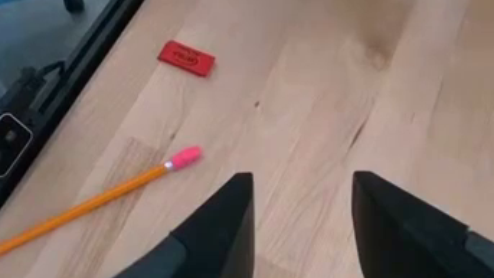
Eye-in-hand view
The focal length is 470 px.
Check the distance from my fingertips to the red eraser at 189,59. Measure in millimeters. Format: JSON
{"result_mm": 325}

